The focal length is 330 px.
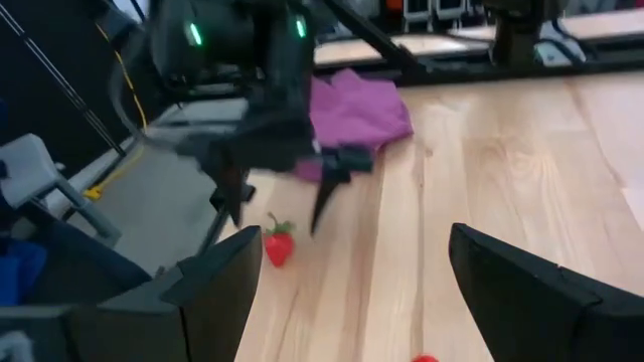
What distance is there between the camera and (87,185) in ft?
6.409

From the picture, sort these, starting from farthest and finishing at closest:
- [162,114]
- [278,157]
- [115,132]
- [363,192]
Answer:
[162,114]
[115,132]
[363,192]
[278,157]

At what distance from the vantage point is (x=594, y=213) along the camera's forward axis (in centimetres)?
31.0

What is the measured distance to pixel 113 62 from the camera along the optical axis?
2.044m

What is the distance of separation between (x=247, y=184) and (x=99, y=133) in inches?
84.31

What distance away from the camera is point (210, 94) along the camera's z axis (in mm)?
618

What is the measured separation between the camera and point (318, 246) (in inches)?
13.79

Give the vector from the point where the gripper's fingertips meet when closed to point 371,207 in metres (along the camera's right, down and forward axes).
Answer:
(0.045, 0.009, 0.263)

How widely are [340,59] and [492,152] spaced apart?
320mm

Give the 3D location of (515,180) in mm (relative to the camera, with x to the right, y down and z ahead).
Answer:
(212, -3, 356)

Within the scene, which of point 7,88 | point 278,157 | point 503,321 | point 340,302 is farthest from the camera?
point 7,88

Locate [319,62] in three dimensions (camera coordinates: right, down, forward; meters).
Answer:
(-0.006, -0.223, 0.601)

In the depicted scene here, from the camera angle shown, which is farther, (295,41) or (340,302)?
(340,302)

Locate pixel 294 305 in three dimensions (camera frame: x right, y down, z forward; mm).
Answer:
(-27, 116, 310)

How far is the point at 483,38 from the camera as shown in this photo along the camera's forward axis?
1.789 ft

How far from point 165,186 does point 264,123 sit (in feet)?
6.002

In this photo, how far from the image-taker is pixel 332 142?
41.2 cm

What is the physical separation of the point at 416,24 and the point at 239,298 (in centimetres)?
218.5

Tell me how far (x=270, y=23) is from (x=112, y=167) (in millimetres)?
2252

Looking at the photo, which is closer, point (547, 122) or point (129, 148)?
point (547, 122)

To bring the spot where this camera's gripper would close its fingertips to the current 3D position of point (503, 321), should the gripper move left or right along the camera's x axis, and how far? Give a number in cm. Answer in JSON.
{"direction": "right", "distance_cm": 3.3}

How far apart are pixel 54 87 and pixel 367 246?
223.3 cm

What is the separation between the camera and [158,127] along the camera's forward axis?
233.1cm

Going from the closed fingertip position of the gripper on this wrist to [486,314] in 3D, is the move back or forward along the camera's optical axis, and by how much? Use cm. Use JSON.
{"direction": "back", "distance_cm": 2.4}

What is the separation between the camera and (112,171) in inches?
81.28

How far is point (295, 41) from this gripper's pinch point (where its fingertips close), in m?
0.205

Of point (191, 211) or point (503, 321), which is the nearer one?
point (503, 321)
